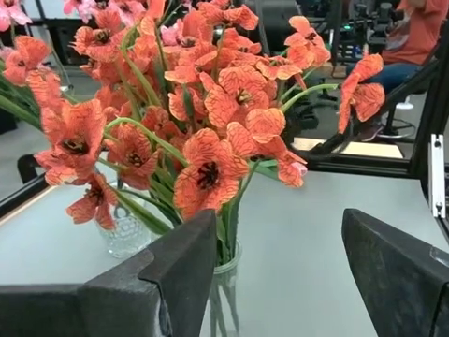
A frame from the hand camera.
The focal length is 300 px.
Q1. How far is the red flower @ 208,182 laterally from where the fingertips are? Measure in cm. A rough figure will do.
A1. 3 cm to the left

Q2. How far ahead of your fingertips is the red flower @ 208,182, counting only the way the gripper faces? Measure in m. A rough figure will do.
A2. 0.02 m

